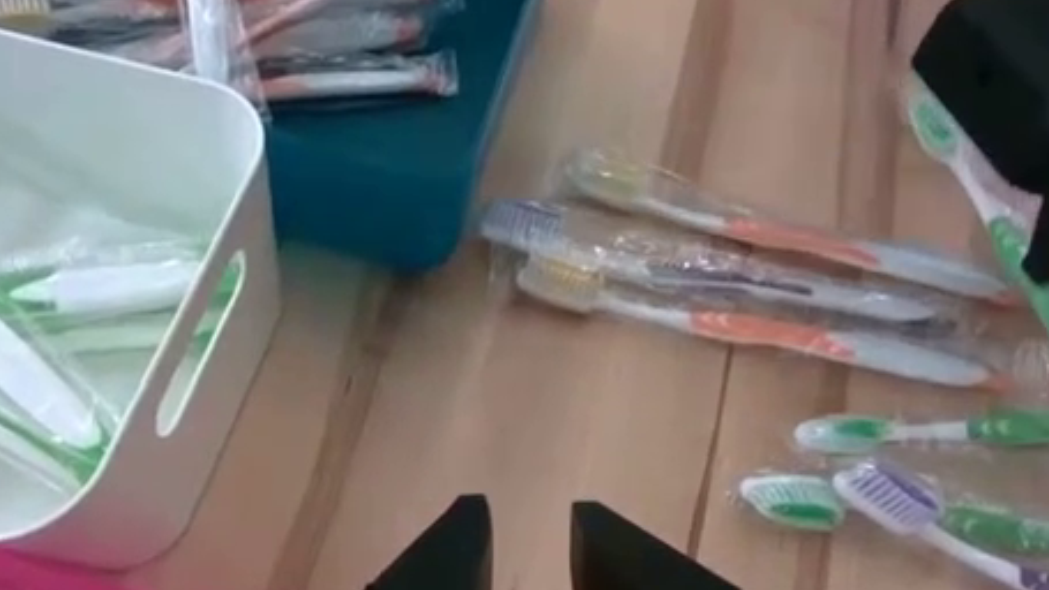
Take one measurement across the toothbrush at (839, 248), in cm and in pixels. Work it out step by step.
Actual size ≈ 18.3 cm
Edge pixels: (565, 167), (1011, 300)
Size in pixels = sqrt((1011 - 565)^2 + (300 - 167)^2) = 465 px
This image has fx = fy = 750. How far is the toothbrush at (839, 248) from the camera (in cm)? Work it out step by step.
Depth = focal length * actual size / size in pixels = 750 * 18.3 / 465 = 29.5 cm
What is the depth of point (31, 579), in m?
0.199
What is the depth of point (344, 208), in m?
0.256
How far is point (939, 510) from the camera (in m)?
0.232
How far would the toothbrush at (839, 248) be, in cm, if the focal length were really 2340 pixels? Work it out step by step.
Depth = focal length * actual size / size in pixels = 2340 * 18.3 / 465 = 92.1 cm
